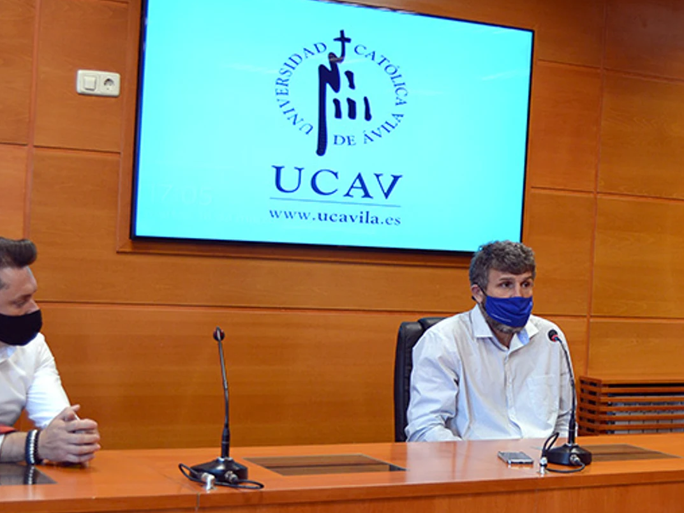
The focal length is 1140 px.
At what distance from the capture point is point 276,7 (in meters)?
4.59

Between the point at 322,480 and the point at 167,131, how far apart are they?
2.36 m

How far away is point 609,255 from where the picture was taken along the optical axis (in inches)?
209

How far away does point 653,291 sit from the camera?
5429 mm

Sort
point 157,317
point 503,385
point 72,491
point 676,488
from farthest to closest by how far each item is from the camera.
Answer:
point 157,317
point 503,385
point 676,488
point 72,491

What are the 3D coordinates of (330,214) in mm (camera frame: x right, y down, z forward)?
(-45, -175, 4732)

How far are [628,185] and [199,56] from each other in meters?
2.14

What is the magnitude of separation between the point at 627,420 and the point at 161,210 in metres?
2.30

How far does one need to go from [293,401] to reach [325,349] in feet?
0.81

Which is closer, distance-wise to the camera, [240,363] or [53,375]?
[53,375]

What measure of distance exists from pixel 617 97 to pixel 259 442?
229cm

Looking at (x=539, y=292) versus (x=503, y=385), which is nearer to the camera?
(x=503, y=385)

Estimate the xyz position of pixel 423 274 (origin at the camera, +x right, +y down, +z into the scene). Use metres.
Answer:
(0.35, 0.08, 4.93)

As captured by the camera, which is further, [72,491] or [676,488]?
[676,488]

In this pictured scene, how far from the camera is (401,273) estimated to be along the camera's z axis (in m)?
4.89

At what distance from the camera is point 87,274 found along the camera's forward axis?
441 cm

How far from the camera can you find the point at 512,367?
3.54 m

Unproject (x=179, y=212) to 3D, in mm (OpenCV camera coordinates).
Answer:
(-625, -172, 4493)

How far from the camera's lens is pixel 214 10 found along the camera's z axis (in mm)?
4494

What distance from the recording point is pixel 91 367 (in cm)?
443

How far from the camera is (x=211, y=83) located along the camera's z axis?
14.8 ft

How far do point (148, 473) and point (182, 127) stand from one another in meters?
2.29

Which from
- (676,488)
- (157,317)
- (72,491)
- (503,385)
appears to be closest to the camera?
(72,491)
